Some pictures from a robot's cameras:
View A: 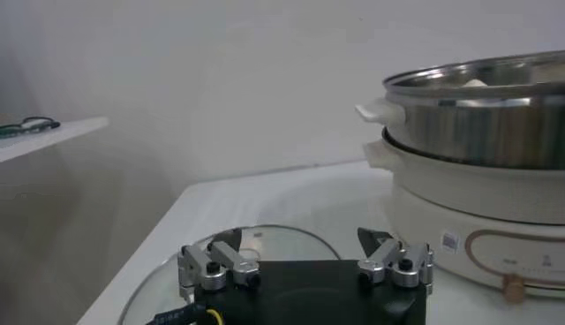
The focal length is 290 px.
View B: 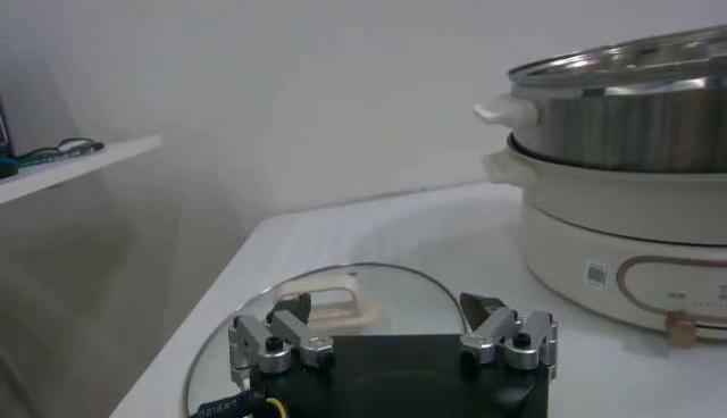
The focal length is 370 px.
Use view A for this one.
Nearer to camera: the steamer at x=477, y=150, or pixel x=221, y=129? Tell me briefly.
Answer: It looks like the steamer at x=477, y=150 is nearer.
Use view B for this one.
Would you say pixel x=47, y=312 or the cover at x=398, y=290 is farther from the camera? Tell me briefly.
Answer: I think pixel x=47, y=312.
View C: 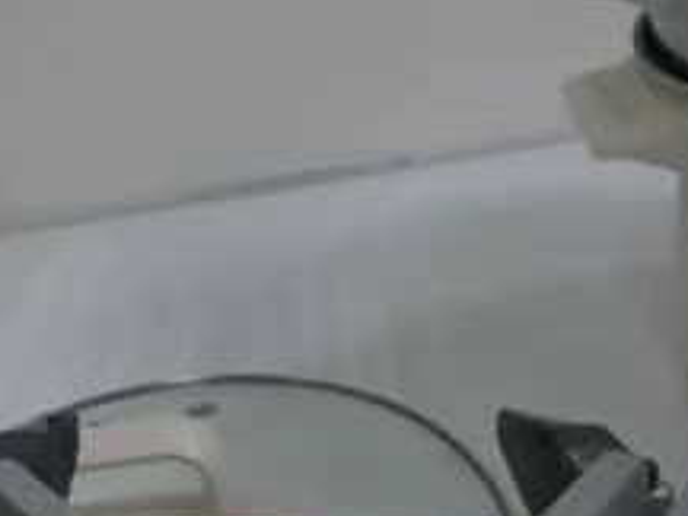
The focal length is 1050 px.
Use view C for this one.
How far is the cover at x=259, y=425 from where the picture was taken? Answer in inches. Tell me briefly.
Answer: It's 18.7 inches away.
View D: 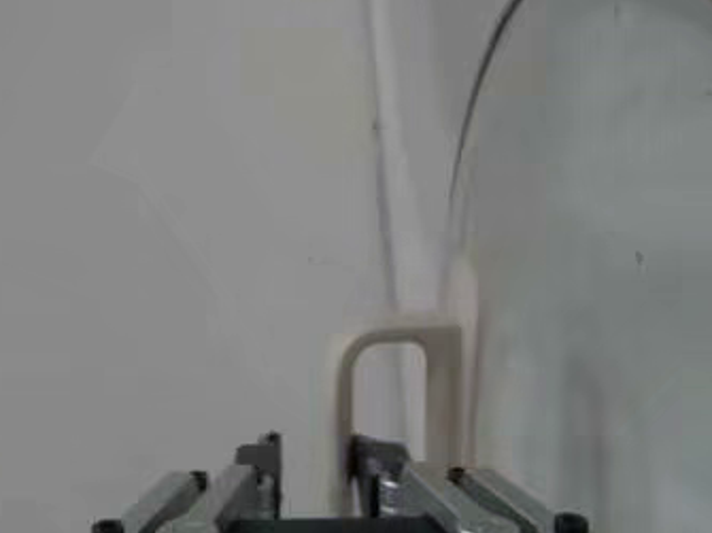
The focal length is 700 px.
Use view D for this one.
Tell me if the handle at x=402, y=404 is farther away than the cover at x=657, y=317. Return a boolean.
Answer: True
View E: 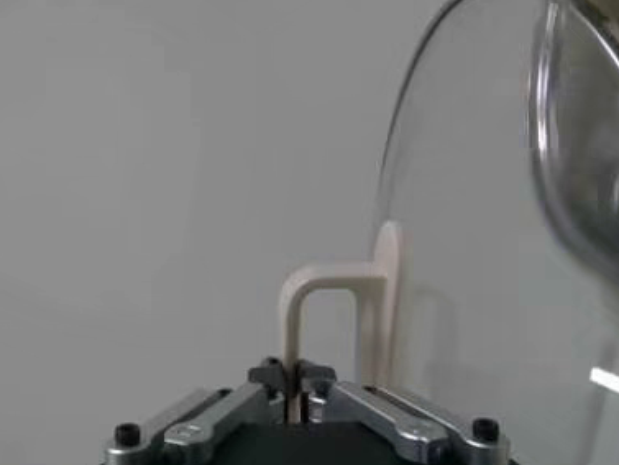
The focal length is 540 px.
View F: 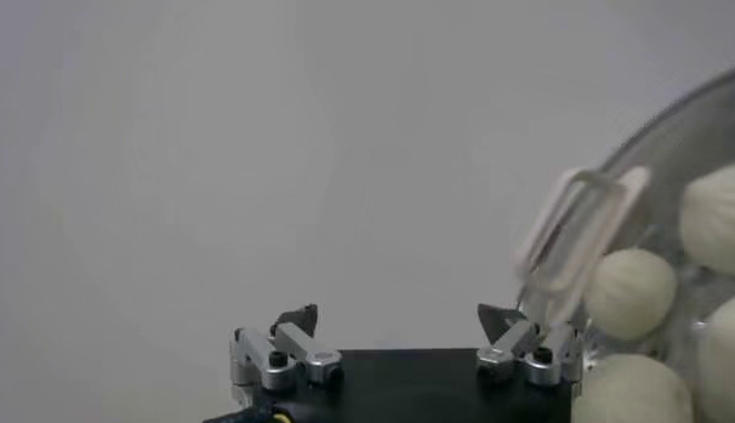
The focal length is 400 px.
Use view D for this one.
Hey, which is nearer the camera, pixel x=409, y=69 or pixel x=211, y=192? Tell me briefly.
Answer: Pixel x=409, y=69, it seems.
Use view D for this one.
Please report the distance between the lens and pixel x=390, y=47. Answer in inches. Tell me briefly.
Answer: It's 20.4 inches away.
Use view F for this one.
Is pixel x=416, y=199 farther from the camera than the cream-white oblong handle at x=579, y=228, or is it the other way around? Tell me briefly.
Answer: Pixel x=416, y=199 lies farther out.
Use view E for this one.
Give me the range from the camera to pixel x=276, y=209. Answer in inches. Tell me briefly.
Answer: Depth: 22.3 inches.
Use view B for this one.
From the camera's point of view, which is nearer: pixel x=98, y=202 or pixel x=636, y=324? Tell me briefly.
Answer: Going with pixel x=636, y=324.
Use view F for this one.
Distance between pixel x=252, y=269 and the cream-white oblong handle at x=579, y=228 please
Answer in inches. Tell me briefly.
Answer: That's roughly 17.9 inches.
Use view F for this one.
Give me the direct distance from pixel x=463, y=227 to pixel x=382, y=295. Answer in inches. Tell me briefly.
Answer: I get 6.3 inches.
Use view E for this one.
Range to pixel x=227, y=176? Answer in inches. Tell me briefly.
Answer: About 22.0 inches.
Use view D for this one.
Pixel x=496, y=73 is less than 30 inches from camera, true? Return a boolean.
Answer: True
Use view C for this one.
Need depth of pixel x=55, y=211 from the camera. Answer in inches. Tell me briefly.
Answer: The depth is 29.6 inches.
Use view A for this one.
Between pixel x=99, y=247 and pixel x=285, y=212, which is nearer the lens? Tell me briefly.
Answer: Pixel x=285, y=212, it seems.
